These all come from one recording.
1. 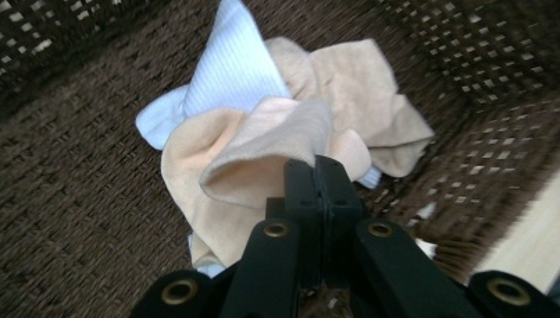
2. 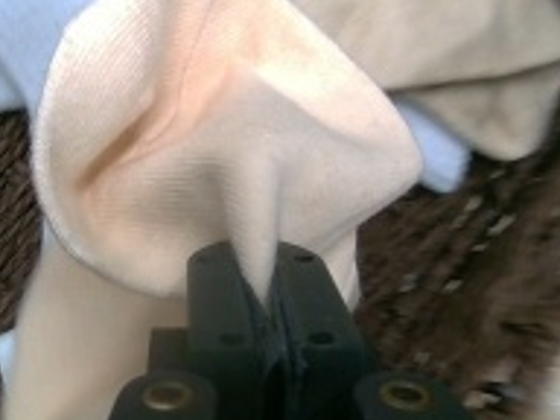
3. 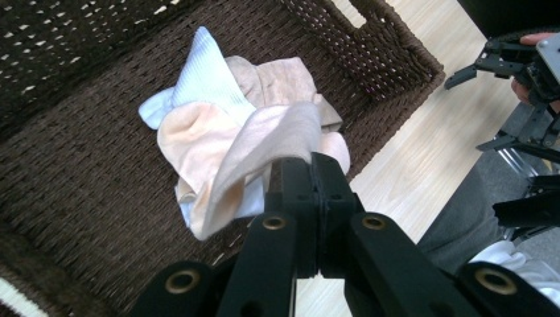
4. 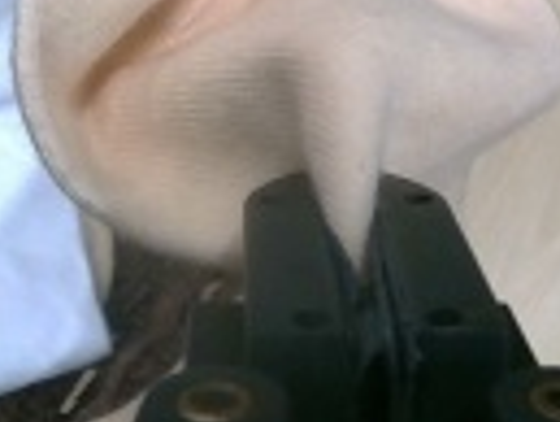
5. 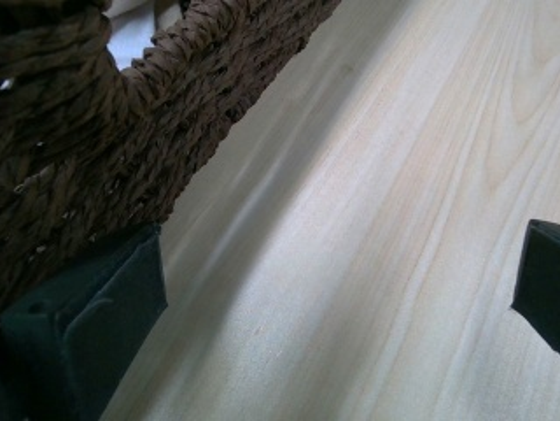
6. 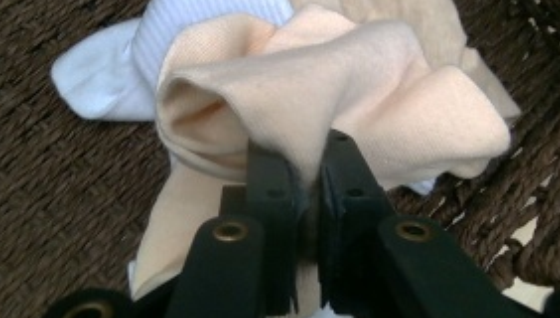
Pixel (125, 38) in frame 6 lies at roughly 7 in from the camera.
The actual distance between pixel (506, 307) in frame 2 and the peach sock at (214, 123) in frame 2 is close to 4 in.
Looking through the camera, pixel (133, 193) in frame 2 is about 5 in away.
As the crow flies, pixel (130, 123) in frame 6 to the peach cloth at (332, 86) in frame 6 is 4 in.
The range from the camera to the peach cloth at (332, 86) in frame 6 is 4 in.
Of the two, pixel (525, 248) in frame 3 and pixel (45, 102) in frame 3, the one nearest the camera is pixel (45, 102) in frame 3.
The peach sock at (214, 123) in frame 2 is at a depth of 5 in.
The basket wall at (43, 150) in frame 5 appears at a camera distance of 3 in.
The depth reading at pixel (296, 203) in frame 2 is 5 in.
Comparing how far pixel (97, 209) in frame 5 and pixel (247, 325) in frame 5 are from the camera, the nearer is pixel (97, 209) in frame 5.
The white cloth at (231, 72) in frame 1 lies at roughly 8 in from the camera.
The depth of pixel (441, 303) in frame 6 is 2 in.
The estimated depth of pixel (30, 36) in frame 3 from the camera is 9 in.
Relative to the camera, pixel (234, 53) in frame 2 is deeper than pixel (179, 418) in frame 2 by 2 in.
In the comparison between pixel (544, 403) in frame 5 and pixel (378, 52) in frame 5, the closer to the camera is pixel (544, 403) in frame 5.
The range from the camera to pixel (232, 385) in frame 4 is 3 in.
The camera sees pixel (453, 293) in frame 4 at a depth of 3 in.
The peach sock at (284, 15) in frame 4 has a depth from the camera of 5 in.
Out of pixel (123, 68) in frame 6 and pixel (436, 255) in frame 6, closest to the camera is pixel (436, 255) in frame 6.
